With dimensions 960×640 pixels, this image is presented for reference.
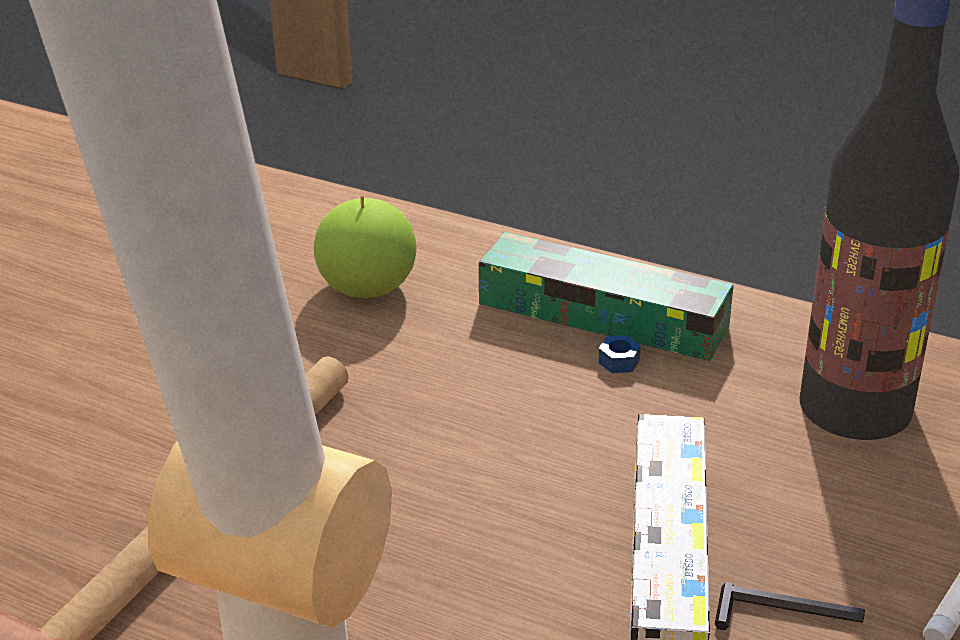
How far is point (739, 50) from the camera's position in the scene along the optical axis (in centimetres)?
365.5

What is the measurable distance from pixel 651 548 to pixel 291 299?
1.303ft

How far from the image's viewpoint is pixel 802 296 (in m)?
2.812

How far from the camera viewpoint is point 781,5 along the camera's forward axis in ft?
12.678

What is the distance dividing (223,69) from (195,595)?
0.473 meters

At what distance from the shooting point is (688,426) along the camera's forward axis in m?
0.975

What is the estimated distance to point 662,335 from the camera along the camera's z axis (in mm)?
1102

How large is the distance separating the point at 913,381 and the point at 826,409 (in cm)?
5.9

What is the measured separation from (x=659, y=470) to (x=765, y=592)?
9.6cm

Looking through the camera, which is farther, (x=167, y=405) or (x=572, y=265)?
(x=572, y=265)

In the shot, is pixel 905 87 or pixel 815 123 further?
pixel 815 123

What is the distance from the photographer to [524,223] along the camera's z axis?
302.8 cm

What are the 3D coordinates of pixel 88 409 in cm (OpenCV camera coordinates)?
(-26.7, 6.1, 105.9)

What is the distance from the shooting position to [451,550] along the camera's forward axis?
3.094 feet

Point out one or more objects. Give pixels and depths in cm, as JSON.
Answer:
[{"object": "bottle", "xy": [883, 242], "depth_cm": 93.9}, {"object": "box", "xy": [606, 295], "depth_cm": 110.4}]

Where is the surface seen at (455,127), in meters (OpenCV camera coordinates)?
(-0.053, -0.416, 3.354)

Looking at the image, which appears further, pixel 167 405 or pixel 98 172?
pixel 167 405

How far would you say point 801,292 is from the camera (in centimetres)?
282.3
